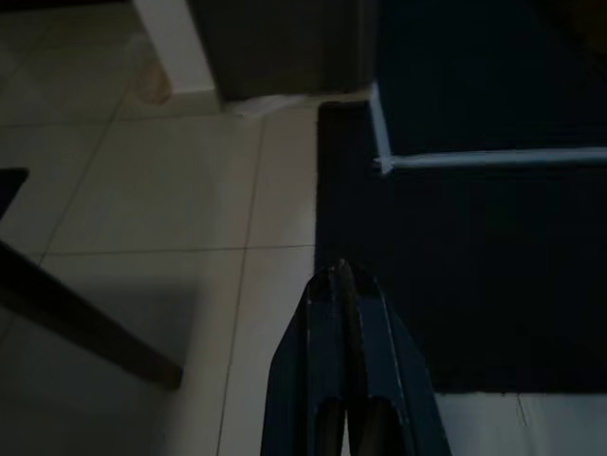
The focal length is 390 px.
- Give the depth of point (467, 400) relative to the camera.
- 68.7cm.
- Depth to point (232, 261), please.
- 91.1cm.
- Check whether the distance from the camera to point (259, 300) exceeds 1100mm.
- No.
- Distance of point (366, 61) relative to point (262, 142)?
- 38.5cm.
